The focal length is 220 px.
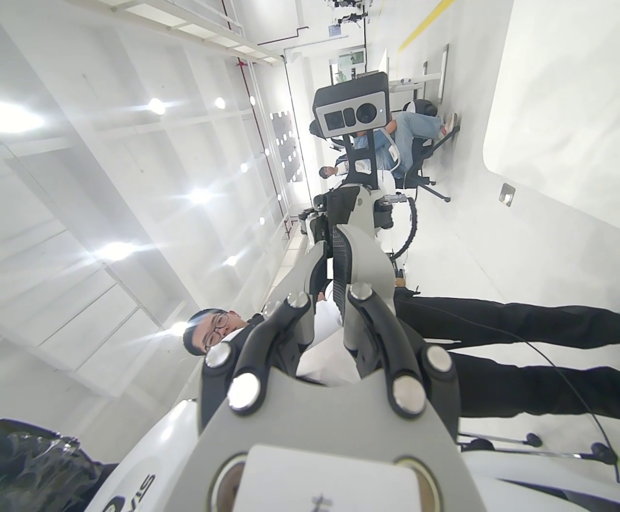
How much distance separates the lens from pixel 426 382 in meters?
0.07

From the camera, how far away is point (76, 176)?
9.002ft

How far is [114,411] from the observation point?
2.59 metres

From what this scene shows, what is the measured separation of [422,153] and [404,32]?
2.55m

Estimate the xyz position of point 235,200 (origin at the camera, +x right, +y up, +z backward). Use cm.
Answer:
(-210.0, 87.1, -486.6)

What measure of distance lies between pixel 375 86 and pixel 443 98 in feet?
8.95

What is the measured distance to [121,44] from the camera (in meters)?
3.04

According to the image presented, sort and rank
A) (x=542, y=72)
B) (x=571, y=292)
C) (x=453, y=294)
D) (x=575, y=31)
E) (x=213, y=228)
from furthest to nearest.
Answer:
(x=213, y=228) > (x=453, y=294) > (x=571, y=292) > (x=542, y=72) > (x=575, y=31)

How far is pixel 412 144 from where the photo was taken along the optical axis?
2175 millimetres

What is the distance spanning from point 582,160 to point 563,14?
0.619 ft

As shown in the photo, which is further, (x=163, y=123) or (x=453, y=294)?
(x=163, y=123)

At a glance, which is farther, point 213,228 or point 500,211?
point 213,228

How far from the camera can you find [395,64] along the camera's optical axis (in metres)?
4.05

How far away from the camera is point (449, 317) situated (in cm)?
75.1

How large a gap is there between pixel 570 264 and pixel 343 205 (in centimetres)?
144.6

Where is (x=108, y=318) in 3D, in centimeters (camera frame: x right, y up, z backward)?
(-279.8, -100.1, -275.0)

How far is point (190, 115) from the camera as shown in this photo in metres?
3.98

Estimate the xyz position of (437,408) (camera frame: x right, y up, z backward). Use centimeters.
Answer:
(3.1, -4.7, -6.1)

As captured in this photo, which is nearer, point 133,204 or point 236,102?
point 133,204

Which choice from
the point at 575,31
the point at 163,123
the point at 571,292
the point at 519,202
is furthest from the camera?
the point at 163,123

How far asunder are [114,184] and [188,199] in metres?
1.02

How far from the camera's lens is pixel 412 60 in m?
3.14

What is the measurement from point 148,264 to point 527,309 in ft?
14.41
